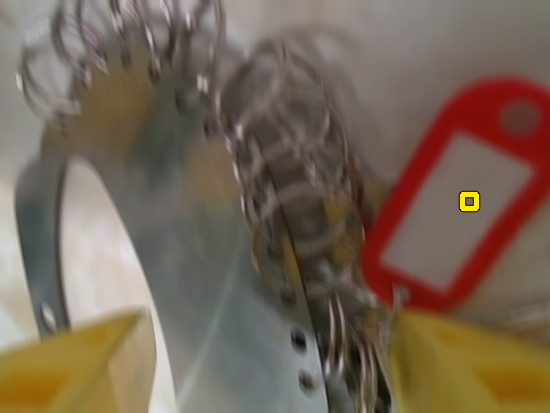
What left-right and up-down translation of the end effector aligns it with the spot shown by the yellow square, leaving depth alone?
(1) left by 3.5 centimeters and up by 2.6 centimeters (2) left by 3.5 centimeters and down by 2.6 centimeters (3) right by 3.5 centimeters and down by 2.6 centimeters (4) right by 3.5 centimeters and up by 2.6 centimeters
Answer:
4
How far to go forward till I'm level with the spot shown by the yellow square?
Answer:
0.6 centimeters
